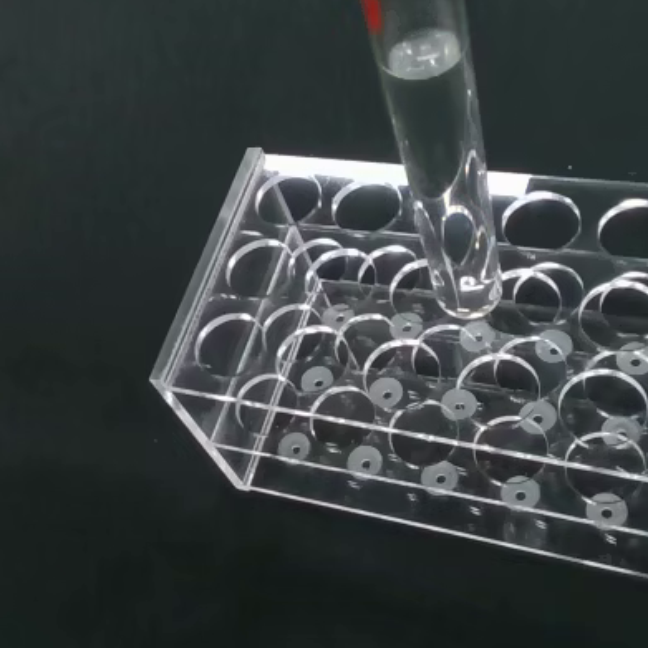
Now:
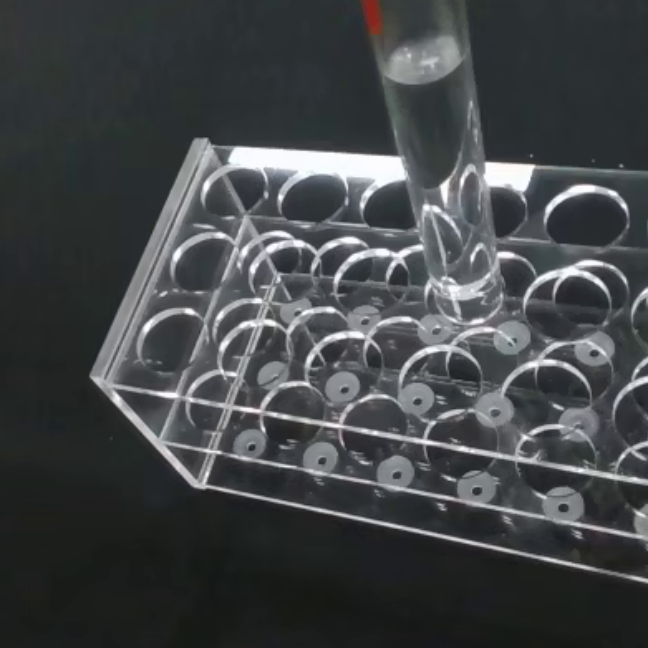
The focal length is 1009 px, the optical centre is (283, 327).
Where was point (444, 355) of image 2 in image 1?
[493, 363]
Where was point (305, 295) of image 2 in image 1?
[345, 302]
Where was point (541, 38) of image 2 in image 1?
[577, 52]
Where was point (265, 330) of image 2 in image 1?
[313, 336]
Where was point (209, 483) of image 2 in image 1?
[253, 484]
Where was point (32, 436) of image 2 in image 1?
[76, 436]
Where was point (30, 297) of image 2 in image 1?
[71, 299]
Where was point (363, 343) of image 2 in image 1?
[411, 350]
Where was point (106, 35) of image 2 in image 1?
[143, 42]
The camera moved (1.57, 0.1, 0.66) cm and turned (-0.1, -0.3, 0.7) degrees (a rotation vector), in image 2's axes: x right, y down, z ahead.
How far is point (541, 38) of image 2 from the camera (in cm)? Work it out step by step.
Same point in image 1: (577, 52)
Lens distortion: small
With the camera's turn undone = (577, 52) rotated by (0.1, 0.3, -0.7) degrees = (579, 46)
Parallax in x = 579 - 541 = 38 px
Pixels from centre = 579 - 283 = 296 px
Depth = (focal length × move right - pixels from centre × move ahead) / parallax = (1009 × 1.57 - 296 × 0.66) / 38 = (1584.13 - 195.36) / 38 = 1388.77 / 38 = 36.5 cm
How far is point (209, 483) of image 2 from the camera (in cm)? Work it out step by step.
Same point in image 1: (253, 484)
Lens distortion: small
With the camera's turn undone = (253, 484) rotated by (0.1, 0.3, -0.7) degrees = (260, 482)
Parallax in x = 260 - 209 = 51 px
Pixels from centre = 260 - 283 = -23 px
Depth = (focal length × move right - pixels from centre × move ahead) / parallax = (1009 × 1.57 - (-23) × 0.66) / 51 = (1584.13 - (-15.18)) / 51 = 1599.31 / 51 = 31.4 cm
